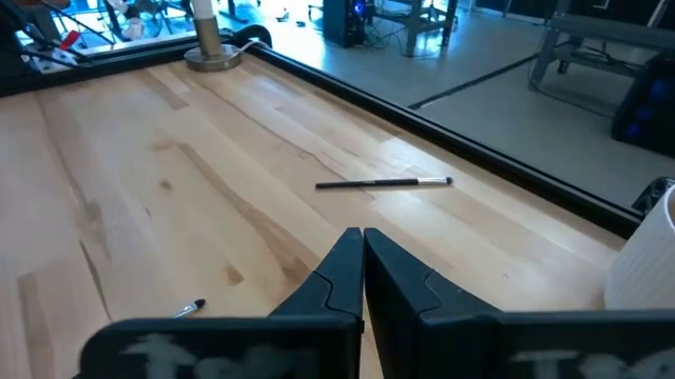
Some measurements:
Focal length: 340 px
Prompt: Which is closer to the camera if you compare the spot at (331, 183) and the spot at (658, 101)? Reply in plain English.
Response: Of the spot at (331, 183) and the spot at (658, 101), the lower depth value goes to the spot at (331, 183).

Prompt: Check the photo: how much farther is the spot at (329, 16) than the spot at (495, 199)? Measure in metres. Reply in plain English.
Response: The spot at (329, 16) is farther from the camera than the spot at (495, 199) by 3.12 metres.

Prompt: Tell me how far into the scene the spot at (408, 44) sits, measured from the camera. Measure in metres. Reply in plain English.
Response: The spot at (408, 44) is at a depth of 3.29 metres.

Prompt: Identify whichever of the spot at (619, 98) and the spot at (313, 144) lies farther from the camera. Reply in plain English.
Response: Of the spot at (619, 98) and the spot at (313, 144), the camera is farther from the spot at (619, 98).

Prompt: Calculate the distance from the spot at (658, 101) to the spot at (331, 183). Measure in metres. Reply in plain English.
Response: The straight-line distance between the spot at (658, 101) and the spot at (331, 183) is 2.44 metres.

